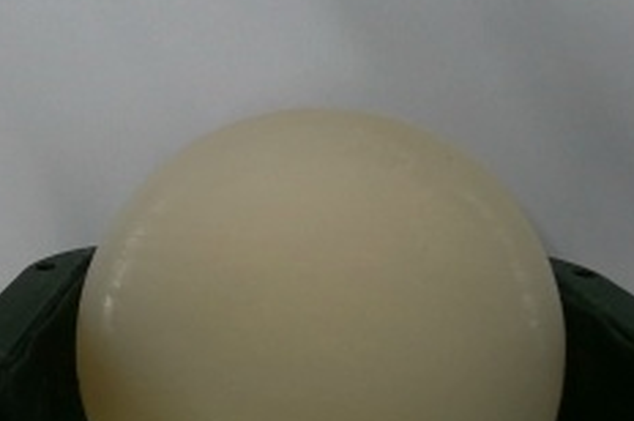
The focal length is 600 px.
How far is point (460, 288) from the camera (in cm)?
7.5
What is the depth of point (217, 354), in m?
0.076
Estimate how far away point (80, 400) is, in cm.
8.6
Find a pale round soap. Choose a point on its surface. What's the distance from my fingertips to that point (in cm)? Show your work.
Where the fingertips would meet: at (291, 274), depth ≈ 11.2 cm
Pale round soap: at (321, 332), depth ≈ 7.4 cm
Forward = object depth - fingertip depth = 7.4 - 11.2 = -3.8 cm
Right of the fingertips ≈ 0.1 cm
Down from the fingertips ≈ 0.5 cm
Straight-line distance = √(forward² + right² + down²) = √((-3.8)² + 0.1² + 0.5²) = 3.8 cm
